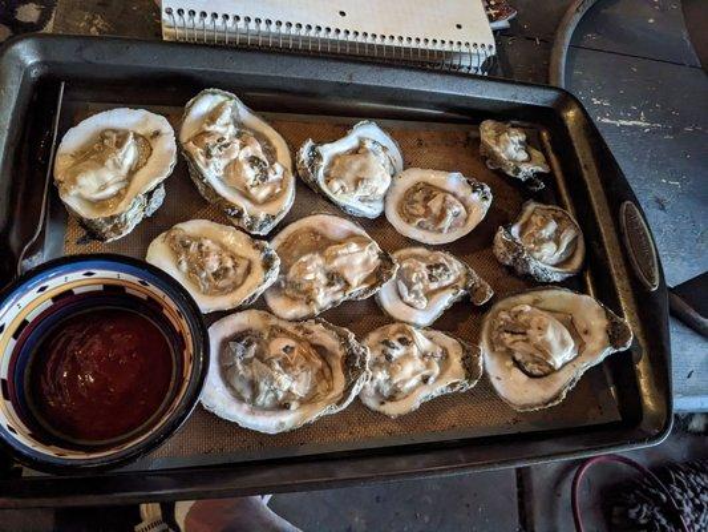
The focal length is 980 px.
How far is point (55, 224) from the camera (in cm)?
68.5
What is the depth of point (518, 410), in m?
0.727
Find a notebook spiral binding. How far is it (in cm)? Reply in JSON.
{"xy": [324, 40], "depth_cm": 79.1}
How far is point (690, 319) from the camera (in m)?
0.878
